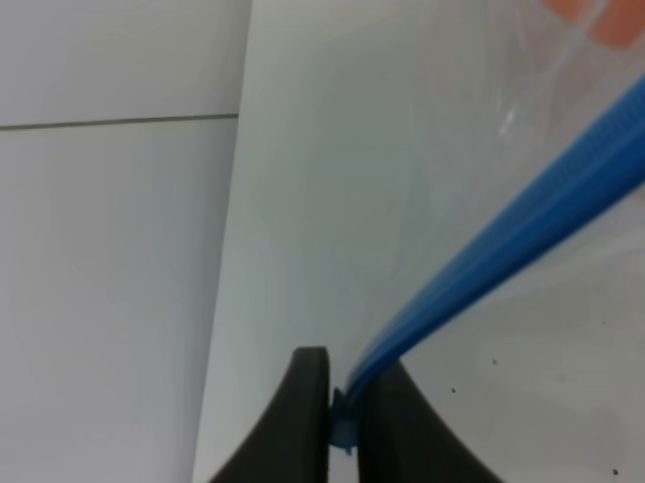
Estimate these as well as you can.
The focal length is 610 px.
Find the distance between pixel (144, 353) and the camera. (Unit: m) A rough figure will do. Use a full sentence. The distance from the camera to pixel (144, 353) is 0.50 meters.
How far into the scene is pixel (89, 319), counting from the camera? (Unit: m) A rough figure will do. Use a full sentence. The estimated depth of pixel (89, 319) from the camera is 0.48 meters.
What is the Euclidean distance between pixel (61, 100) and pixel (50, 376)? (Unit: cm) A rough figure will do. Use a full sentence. The distance separating pixel (61, 100) and pixel (50, 376) is roughly 21 centimeters.
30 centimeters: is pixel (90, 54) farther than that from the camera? Yes
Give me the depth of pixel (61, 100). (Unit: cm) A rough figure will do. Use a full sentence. Pixel (61, 100) appears at a camera distance of 42 centimeters.
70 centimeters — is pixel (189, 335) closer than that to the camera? Yes
